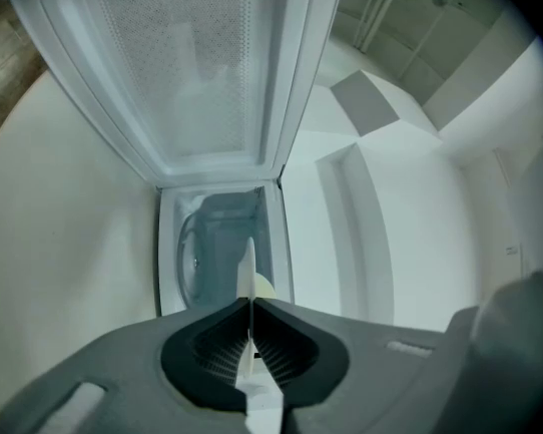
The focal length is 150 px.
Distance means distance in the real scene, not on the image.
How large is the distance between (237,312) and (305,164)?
772 millimetres

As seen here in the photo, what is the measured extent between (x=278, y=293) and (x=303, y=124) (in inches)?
24.62

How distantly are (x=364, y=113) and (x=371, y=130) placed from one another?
10.8 cm

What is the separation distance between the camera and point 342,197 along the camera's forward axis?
73.9 centimetres

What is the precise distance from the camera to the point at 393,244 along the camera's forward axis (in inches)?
20.96

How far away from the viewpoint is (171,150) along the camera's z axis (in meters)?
0.182

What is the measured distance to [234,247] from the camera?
0.509 meters

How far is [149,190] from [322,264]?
0.651m

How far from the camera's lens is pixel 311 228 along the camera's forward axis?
0.666 metres

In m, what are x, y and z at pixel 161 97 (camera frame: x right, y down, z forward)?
(-0.111, -0.129, 0.112)

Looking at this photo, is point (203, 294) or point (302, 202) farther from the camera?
point (302, 202)

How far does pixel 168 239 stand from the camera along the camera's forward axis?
240 mm

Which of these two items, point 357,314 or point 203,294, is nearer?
point 203,294

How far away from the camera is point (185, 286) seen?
0.258 metres

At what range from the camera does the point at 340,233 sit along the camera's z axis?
0.684m

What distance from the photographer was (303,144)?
0.641m

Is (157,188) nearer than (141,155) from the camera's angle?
No

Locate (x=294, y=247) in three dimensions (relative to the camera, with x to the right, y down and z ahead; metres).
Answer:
(0.096, 0.126, 0.627)

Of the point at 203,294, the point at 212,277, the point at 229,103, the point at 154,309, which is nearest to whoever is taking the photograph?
the point at 229,103

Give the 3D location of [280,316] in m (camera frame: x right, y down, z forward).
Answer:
(0.006, 0.055, 0.075)

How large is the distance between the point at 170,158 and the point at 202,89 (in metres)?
0.121

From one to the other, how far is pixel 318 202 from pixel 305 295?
0.415 meters

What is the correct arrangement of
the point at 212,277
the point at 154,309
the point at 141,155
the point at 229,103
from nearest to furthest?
1. the point at 229,103
2. the point at 141,155
3. the point at 154,309
4. the point at 212,277
